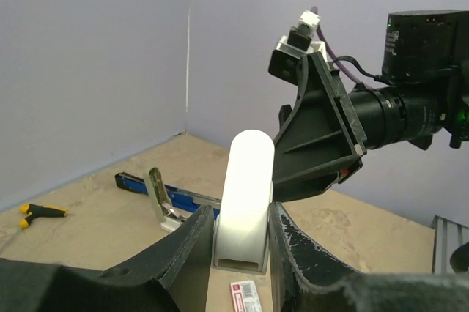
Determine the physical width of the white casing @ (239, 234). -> That'd be about 22 mm.
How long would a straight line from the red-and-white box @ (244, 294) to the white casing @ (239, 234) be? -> I'd say 363 mm.
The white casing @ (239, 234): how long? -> around 67 mm
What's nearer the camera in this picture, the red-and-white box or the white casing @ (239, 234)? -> It looks like the white casing is nearer.
